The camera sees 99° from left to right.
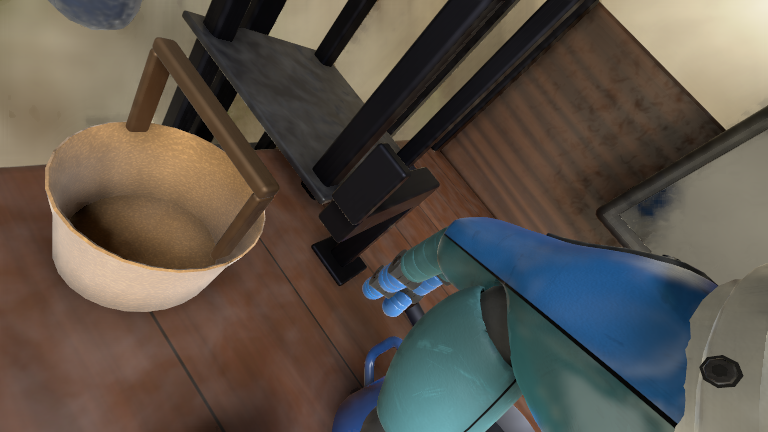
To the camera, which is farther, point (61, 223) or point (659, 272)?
point (61, 223)

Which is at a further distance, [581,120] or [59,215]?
[581,120]

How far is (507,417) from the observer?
0.484m

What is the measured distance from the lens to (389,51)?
155.7cm

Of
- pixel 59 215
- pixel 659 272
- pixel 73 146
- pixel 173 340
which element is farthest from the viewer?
pixel 173 340

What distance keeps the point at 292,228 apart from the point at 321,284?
0.291ft

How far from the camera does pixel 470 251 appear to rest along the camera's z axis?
106mm

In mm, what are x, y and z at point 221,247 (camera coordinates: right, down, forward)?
(-121, 23, 246)

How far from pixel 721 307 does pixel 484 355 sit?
42 mm

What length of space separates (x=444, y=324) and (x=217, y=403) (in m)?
0.285

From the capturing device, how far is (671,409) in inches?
1.76

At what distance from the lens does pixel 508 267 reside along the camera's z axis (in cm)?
8.5

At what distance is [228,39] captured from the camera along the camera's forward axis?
567 mm

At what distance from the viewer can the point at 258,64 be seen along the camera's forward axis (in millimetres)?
589

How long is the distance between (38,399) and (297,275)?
0.235 metres

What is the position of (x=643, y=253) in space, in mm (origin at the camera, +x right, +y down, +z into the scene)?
(54, 8, 69)

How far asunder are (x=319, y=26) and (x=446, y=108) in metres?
0.738

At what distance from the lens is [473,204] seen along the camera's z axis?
39.73 inches

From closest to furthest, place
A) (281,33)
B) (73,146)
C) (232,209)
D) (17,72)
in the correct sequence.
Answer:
1. (73,146)
2. (232,209)
3. (17,72)
4. (281,33)

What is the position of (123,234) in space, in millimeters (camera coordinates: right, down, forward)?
(-243, 17, 308)

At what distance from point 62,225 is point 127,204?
12.5 cm

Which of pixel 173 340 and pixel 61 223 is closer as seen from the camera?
pixel 61 223

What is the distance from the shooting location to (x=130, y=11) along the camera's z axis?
16.41 inches
